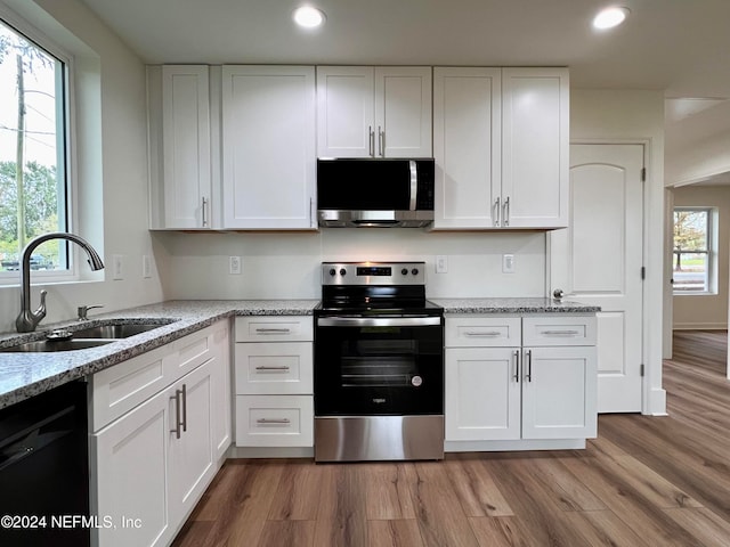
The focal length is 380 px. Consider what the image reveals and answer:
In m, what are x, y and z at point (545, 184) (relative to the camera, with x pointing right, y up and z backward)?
(1.13, 0.56, -2.40)

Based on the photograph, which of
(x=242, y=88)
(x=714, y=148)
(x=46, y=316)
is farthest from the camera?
(x=714, y=148)

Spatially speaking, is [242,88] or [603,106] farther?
[603,106]

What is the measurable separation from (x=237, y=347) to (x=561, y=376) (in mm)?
1856

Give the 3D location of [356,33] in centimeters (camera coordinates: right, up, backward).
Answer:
(-5, 129, -206)

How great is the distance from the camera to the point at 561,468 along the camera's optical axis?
2102mm

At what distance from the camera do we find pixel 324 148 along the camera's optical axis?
2350 millimetres

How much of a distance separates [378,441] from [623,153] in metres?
2.62

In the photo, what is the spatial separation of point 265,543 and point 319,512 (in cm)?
27

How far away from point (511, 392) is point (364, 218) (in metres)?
1.32

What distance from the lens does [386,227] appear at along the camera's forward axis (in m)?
2.63

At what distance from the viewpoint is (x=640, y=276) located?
9.13 feet

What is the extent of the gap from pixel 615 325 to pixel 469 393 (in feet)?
4.60

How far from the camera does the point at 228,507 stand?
1778mm

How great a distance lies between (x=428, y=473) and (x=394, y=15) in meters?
2.37

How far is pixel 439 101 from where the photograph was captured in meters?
2.37

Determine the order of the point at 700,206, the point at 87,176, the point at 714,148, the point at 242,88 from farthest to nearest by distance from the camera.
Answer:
the point at 700,206, the point at 714,148, the point at 242,88, the point at 87,176

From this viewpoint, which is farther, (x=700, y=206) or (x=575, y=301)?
(x=700, y=206)

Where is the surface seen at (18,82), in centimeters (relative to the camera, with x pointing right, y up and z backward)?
(-149, 82, -166)

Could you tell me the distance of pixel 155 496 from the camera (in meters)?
1.32

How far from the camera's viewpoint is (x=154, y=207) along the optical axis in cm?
239

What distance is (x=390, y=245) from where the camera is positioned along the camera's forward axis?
2.67 m

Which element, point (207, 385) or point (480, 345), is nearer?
point (207, 385)
